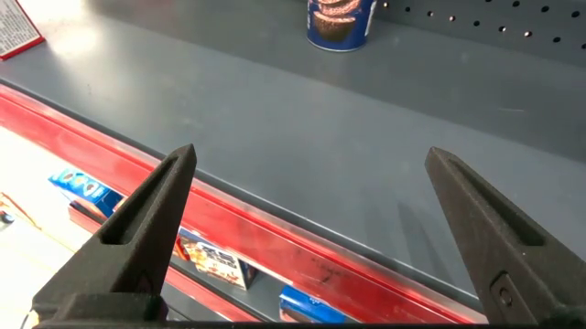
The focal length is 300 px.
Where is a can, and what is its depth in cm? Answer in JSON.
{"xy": [339, 17], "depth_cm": 29.5}
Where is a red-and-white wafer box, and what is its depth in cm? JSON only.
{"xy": [21, 37], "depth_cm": 29.2}
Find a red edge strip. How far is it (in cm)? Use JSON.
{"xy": [381, 298], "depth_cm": 18.3}
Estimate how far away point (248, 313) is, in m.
0.561
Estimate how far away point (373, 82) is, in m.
0.295
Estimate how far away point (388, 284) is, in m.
0.177
